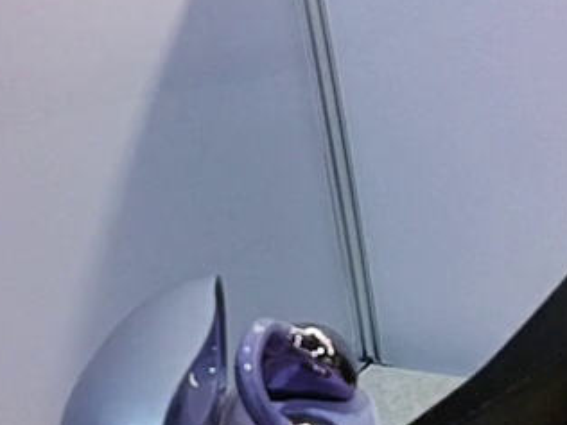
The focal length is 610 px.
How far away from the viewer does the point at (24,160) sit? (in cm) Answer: 56.1
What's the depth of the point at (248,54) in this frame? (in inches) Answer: 32.3
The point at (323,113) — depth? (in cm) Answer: 94.7
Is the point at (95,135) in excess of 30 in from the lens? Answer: no
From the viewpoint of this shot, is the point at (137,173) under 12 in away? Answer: no
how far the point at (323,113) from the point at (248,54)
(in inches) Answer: 7.1
